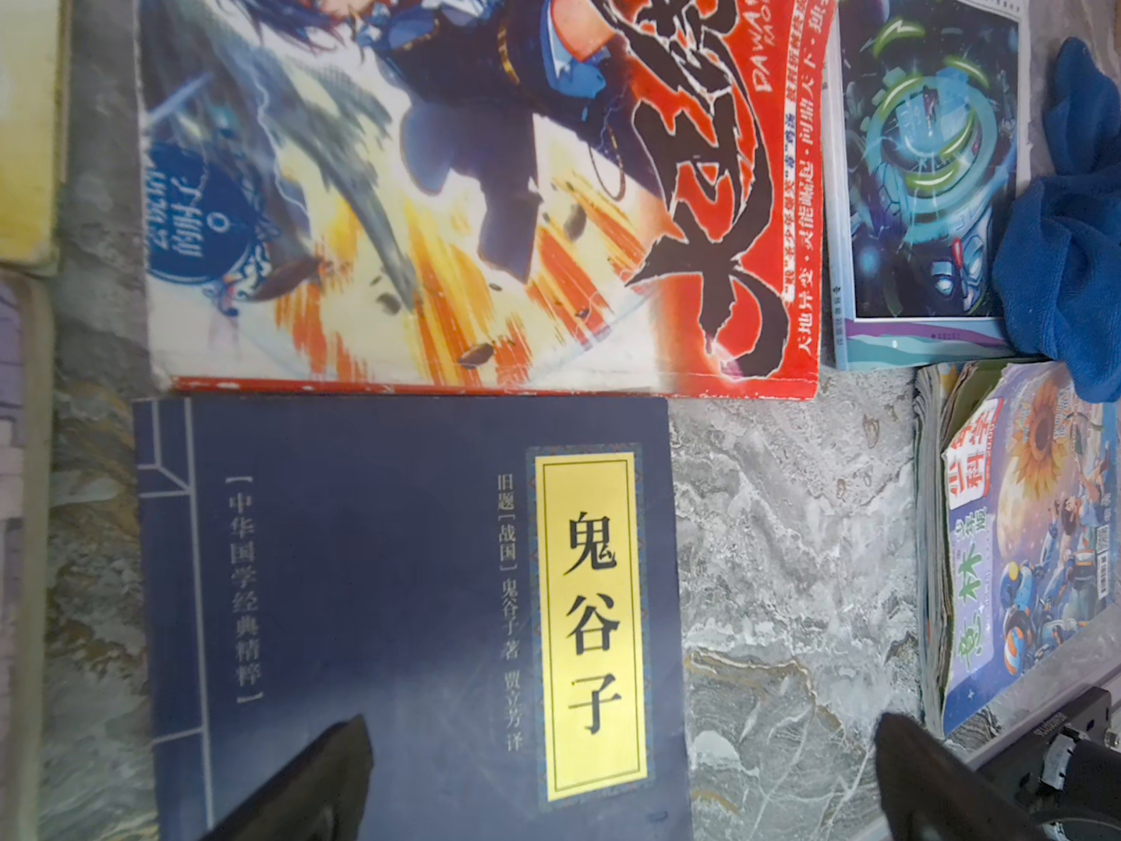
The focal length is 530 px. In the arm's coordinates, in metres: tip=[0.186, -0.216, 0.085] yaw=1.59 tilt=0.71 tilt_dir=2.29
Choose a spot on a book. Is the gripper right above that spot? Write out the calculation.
Book: pixel (412, 562)
Where the gripper would land: (502, 632)
Gap right in the image ~ -0.023 m
Gap up in the image ~ 0.020 m
Image right, in the arm's axes = (cos(yaw), sin(yaw)) = (cos(1.59), sin(1.59)) = (-0.019, 1.000)
Image up, in the arm's axes = (-sin(yaw), cos(yaw)) = (-1.000, -0.019)
Move = gap right * image right + gap up * image up = -0.023 * (-0.019, 1.000) + 0.020 * (-1.000, -0.019) = (-0.020, -0.023) m
Goal = tip + move = (0.186, -0.216) + (-0.020, -0.023) = (0.166, -0.239) m
Distance to move = sqrt((-0.020)**2 + (-0.023)**2) = 0.030 m
Lined up (within 0.02 m)? 0.030 >= 0.02, so no
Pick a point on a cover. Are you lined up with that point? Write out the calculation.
Cover: pixel (1030, 455)
Where the gripper would land: (502, 632)
Gap right in the image ~ 0.342 m
Gap up in the image ~ 0.036 m
Image right, in the arm's axes = (cos(yaw), sin(yaw)) = (cos(1.59), sin(1.59)) = (-0.019, 1.000)
Image up, in the arm's axes = (-sin(yaw), cos(yaw)) = (-1.000, -0.019)
Move = gap right * image right + gap up * image up = 0.342 * (-0.019, 1.000) + 0.036 * (-1.000, -0.019) = (-0.042, 0.341) m
Goal = tip + move = (0.186, -0.216) + (-0.042, 0.341) = (0.144, 0.125) m
Distance to move = sqrt((-0.042)**2 + 0.341**2) = 0.344 m
Lined up (within 0.02 m)? 0.344 >= 0.02, so no
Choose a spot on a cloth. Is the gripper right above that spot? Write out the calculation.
Cloth: pixel (1077, 283)
Where the gripper would land: (502, 632)
Gap right in the image ~ 0.331 m
Gap up in the image ~ 0.130 m
Image right, in the arm's axes = (cos(yaw), sin(yaw)) = (cos(1.59), sin(1.59)) = (-0.019, 1.000)
Image up, in the arm's axes = (-sin(yaw), cos(yaw)) = (-1.000, -0.019)
Move = gap right * image right + gap up * image up = 0.331 * (-0.019, 1.000) + 0.130 * (-1.000, -0.019) = (-0.136, 0.329) m
Goal = tip + move = (0.186, -0.216) + (-0.136, 0.329) = (0.050, 0.113) m
Distance to move = sqrt((-0.136)**2 + 0.329**2) = 0.356 m
Lined up (within 0.02 m)? 0.356 >= 0.02, so no
